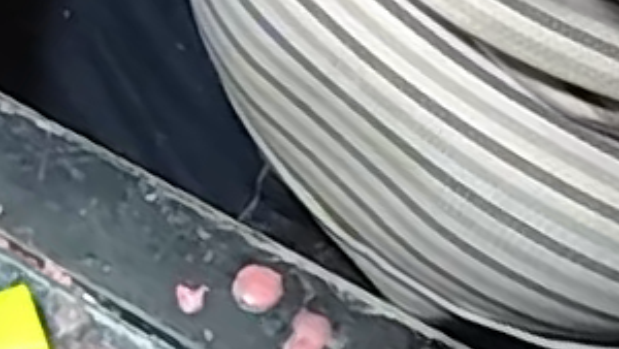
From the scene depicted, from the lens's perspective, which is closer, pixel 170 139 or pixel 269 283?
pixel 269 283

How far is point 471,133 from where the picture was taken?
14.54 inches

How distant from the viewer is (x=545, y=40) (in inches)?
13.74

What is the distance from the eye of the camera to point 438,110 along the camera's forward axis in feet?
1.22

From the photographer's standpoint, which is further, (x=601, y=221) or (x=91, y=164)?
(x=601, y=221)

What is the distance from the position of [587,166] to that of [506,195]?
2.6cm

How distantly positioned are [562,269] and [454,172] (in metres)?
0.05

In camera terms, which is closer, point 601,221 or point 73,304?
point 73,304

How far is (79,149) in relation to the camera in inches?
10.96

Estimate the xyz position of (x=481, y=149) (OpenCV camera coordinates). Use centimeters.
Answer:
(5.3, -0.8, 36.9)

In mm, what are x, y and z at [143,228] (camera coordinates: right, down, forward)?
(-39, 13, 269)

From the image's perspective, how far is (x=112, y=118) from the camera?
49.2cm

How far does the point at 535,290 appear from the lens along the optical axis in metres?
0.39

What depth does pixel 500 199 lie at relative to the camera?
0.37 meters

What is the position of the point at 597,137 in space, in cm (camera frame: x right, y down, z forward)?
(8.7, -1.2, 36.5)

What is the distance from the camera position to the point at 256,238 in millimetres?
270

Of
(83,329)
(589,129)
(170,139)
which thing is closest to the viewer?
(83,329)

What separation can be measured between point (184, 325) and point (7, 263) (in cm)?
4.4

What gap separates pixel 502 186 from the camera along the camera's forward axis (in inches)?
14.53

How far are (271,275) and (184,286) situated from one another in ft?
0.07

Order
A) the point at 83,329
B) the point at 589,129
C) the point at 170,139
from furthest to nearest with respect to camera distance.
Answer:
the point at 170,139 → the point at 589,129 → the point at 83,329
